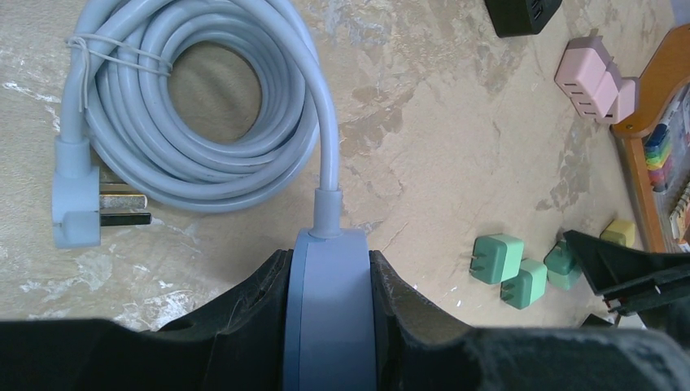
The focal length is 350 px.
Work out how far pixel x=450, y=319 is from the camera's viewpoint.
A. 0.110m
B. 0.155m
C. 0.055m
D. 0.078m
D. 0.078m
Compared with pixel x=344, y=115, is pixel x=657, y=85 closer to the camera?
A. Yes
B. No
B. No
How much distance separates the camera from pixel x=41, y=50?
A. 0.094m
B. 0.148m
B. 0.148m
I need to know: is pixel x=618, y=265 over 0.68m from the camera?
A. Yes
B. No
B. No
how about pixel x=281, y=185, is it farther than 0.4m from the camera
A. No
B. Yes
A. No
If you stretched a string from pixel x=618, y=265 straight to pixel x=450, y=319, how long would it be?
A. 0.092m
B. 0.397m
C. 0.191m
B. 0.397m
